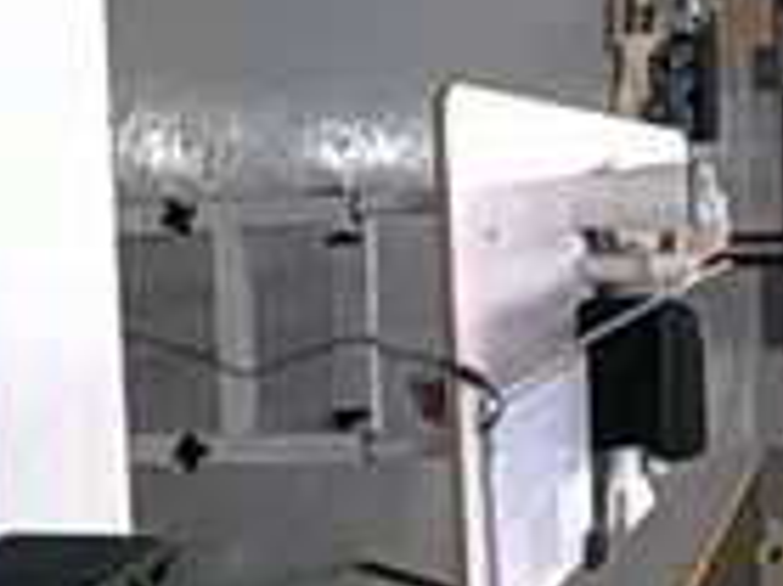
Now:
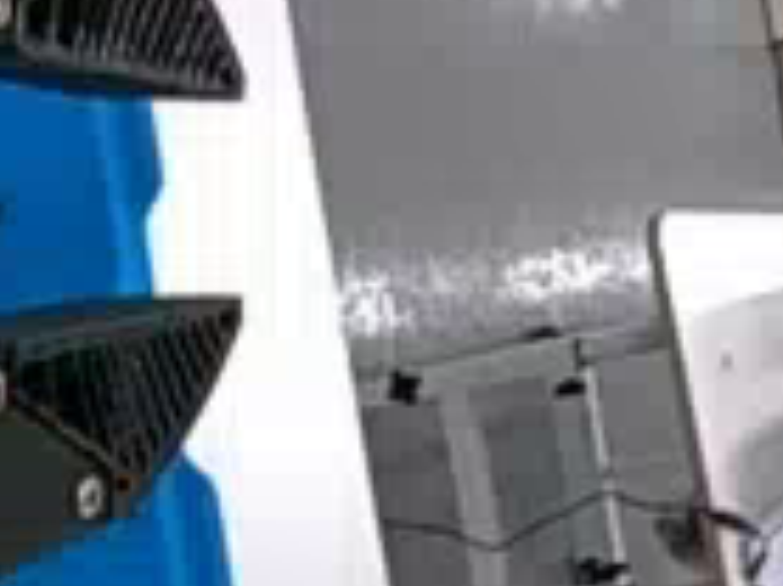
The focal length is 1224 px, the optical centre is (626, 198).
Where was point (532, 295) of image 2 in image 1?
[327, 158]
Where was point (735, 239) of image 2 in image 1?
[522, 121]
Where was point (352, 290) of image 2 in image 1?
[142, 119]
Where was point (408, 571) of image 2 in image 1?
[157, 392]
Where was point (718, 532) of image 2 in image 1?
[459, 387]
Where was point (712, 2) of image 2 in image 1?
out of view
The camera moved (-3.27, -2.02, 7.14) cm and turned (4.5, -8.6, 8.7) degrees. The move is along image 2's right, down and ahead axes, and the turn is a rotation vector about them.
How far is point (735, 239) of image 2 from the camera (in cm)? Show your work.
Same point in image 1: (522, 121)
Lens distortion: small
With the camera's turn undone = (522, 121) rotated by (-4.5, 8.6, -8.7) degrees = (702, 220)
Shift in x = 702 - 735 = -33 px
Pixels from centre = 702 - 626 = 76 px
Depth = (focal length * move right - pixels from centre * move ahead) / shift = (1224 * (-3.27) - 76 * 7.14) / (-33) = (-4002.48 - 542.64) / (-33) = -4545.12 / (-33) = 137.7 cm
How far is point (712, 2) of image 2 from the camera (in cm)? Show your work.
Same point in image 1: out of view, so can't triangulate
Depth by eye: about 408.2 cm
